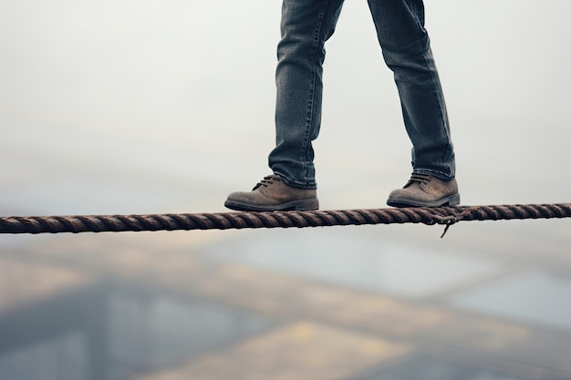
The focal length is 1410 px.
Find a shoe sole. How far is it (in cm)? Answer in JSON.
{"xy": [275, 207], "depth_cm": 439.9}
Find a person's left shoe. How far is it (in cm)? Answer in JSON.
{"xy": [425, 192], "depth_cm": 455.8}
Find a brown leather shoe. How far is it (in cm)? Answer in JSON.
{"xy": [273, 198], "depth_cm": 440.5}
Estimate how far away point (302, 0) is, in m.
4.380
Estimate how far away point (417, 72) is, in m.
4.531
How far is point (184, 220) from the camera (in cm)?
404.6
